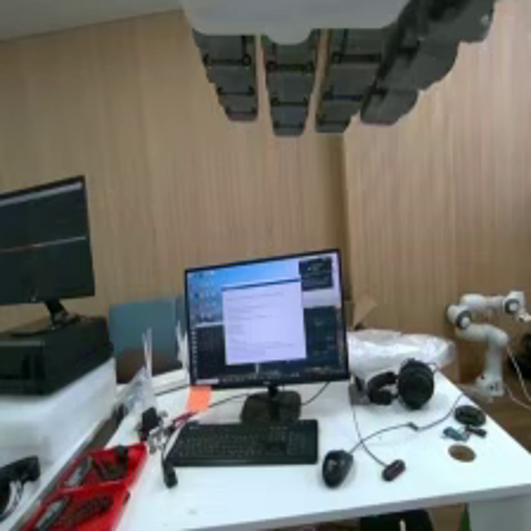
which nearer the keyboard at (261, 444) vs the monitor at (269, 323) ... The keyboard
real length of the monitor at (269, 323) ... 53.7 cm
